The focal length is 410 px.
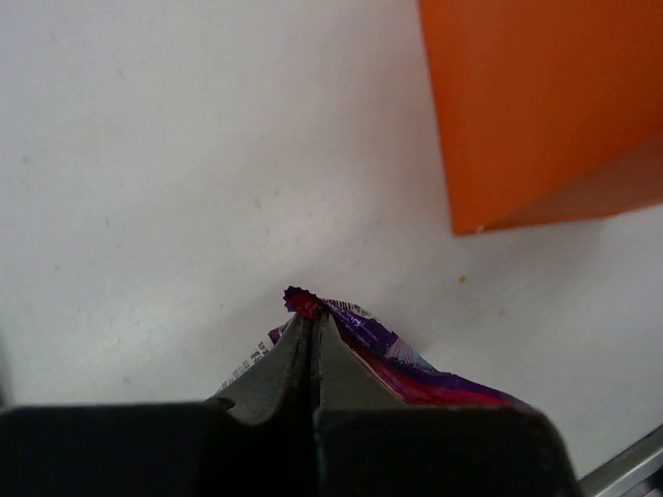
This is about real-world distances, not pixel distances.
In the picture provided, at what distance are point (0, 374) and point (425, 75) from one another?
1.081ft

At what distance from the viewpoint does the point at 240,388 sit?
0.08 meters

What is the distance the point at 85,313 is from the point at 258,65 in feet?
0.64

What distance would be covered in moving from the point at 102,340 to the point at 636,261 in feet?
1.14

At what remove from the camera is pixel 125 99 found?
0.855 ft

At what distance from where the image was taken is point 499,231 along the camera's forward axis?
10.30 inches

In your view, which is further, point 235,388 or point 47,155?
point 47,155

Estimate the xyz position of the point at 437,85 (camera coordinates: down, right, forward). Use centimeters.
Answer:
(-10.5, 6.3, 25.3)

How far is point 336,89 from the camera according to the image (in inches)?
10.42

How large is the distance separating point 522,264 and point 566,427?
107 mm

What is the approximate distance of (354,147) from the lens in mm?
263

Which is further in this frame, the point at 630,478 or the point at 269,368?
the point at 630,478

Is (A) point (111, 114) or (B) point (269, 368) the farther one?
(A) point (111, 114)

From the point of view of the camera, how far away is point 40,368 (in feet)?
0.81

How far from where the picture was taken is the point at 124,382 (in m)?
0.25

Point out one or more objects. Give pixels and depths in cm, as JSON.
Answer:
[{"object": "magenta-purple packet", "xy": [401, 373], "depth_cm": 13.6}]

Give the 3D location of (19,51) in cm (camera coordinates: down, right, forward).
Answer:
(-13.1, -20.8, 26.1)

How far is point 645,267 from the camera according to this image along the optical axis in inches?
10.35
